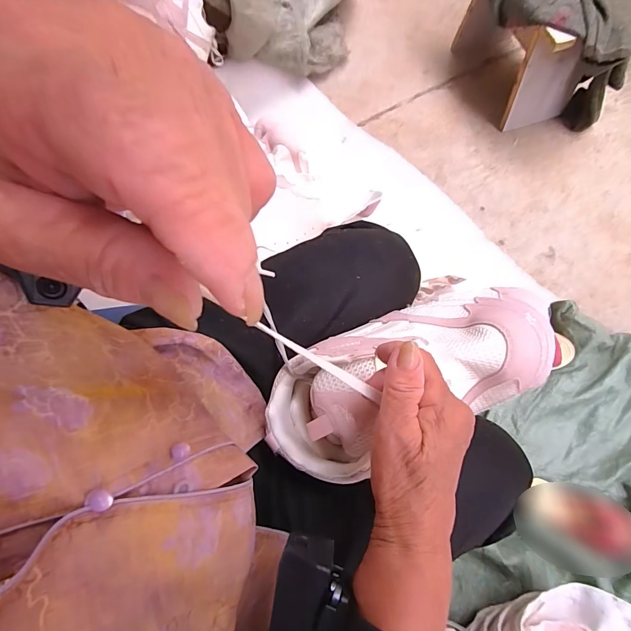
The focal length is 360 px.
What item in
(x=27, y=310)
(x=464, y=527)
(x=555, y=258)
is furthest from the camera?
(x=555, y=258)

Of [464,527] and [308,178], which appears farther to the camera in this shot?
[308,178]

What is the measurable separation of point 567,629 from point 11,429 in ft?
2.48

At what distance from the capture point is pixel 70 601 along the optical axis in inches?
6.08

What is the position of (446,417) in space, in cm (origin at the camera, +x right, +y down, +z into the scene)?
(7.2, 5.7, 19.1)

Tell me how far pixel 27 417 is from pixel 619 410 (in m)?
0.93

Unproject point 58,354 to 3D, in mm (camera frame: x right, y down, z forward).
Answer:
(-146, 25, 214)

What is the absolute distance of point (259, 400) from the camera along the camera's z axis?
13.68 inches

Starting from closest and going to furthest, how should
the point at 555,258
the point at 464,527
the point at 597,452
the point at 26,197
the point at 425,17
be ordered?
the point at 26,197, the point at 464,527, the point at 597,452, the point at 555,258, the point at 425,17

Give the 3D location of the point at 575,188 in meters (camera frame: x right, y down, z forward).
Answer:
(0.629, -0.296, 0.885)

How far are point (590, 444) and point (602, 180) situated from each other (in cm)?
63.1

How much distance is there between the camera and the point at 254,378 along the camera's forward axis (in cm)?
34.7

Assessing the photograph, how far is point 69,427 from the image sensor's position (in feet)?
0.60

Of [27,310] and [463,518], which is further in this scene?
[463,518]

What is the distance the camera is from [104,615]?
0.526 ft

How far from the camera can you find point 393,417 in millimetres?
193

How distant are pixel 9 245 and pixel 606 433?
931 millimetres

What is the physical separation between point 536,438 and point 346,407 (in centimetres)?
61.5

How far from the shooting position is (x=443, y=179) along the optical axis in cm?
90.9

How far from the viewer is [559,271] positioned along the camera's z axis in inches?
32.27

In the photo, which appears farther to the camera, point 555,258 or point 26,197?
point 555,258

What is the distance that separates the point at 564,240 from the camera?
0.84 meters

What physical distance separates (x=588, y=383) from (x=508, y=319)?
0.57 metres
